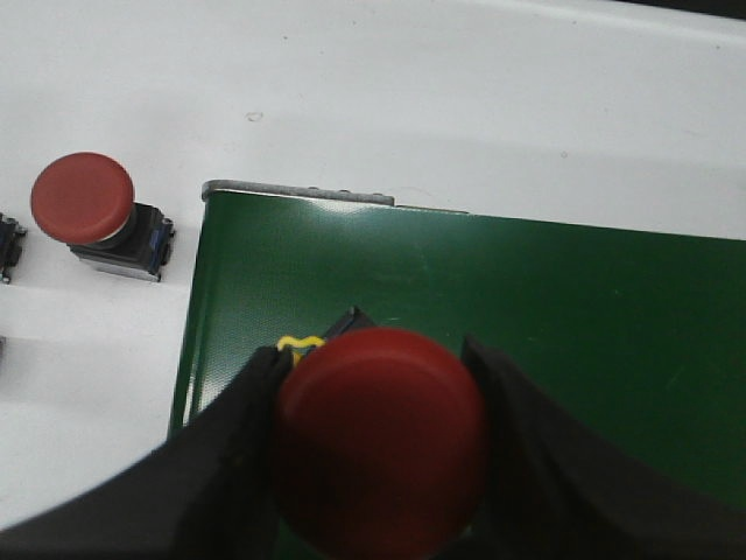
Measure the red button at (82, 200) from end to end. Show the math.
Real span ~ 3.7 cm
Opposite edges: (82, 153), (82, 244)
Apparent span = 244 - 153 = 91 px
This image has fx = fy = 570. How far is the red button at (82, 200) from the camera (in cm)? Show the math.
Depth = focal length * real span / apparent span = 570 * 3.7 / 91 = 23.2 cm
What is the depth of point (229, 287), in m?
0.228
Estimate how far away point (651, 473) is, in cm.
7.6
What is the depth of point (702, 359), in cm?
23.6
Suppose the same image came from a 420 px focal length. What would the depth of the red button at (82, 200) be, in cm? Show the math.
Depth = focal length * real span / apparent span = 420 * 3.7 / 91 = 17.1 cm
